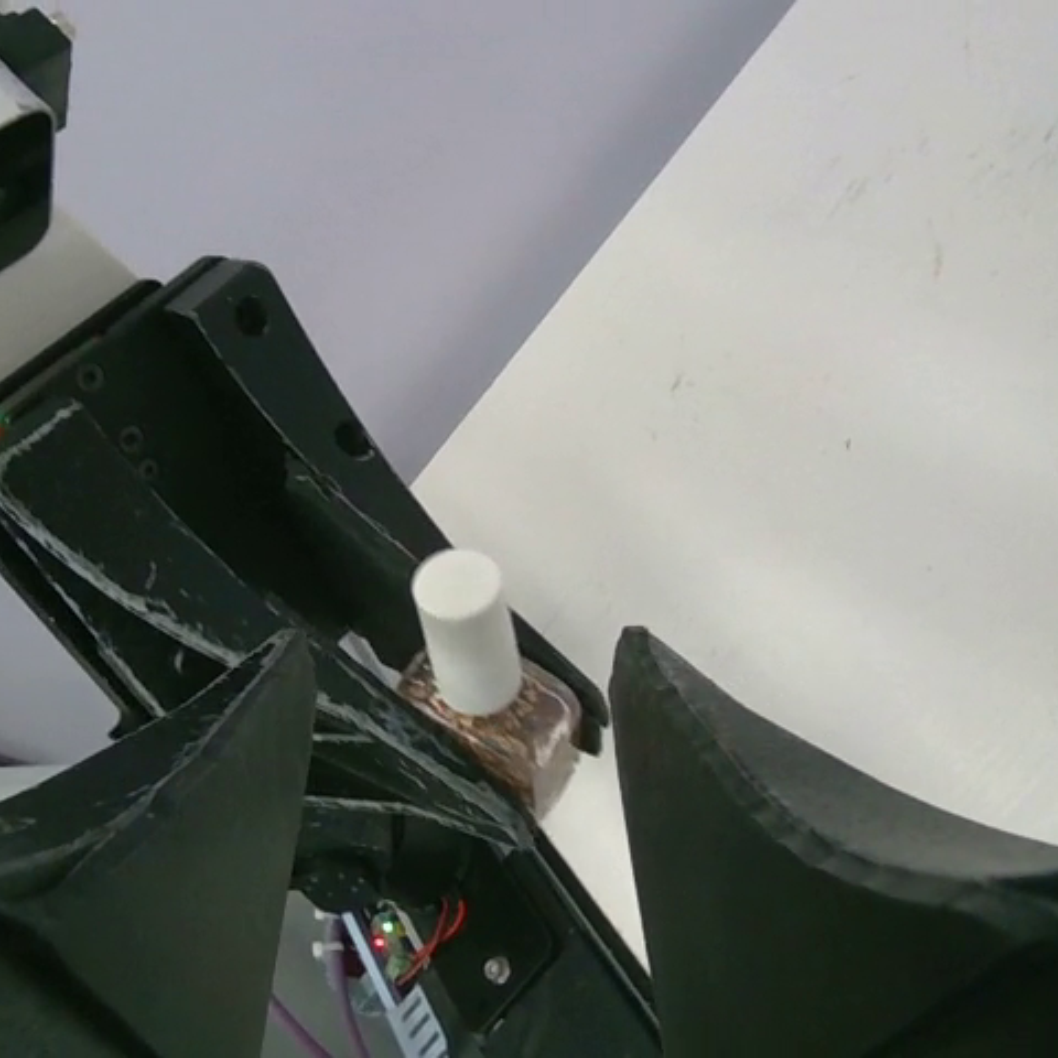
Does the white cap at 468,629 surpass 0.03 metres in width?
(A) No
(B) Yes

A

Estimate how far the white cap at 468,629 lies from the bottle at 494,699 in the physical scene. Report lengths in m. A rough figure will do.

0.02 metres

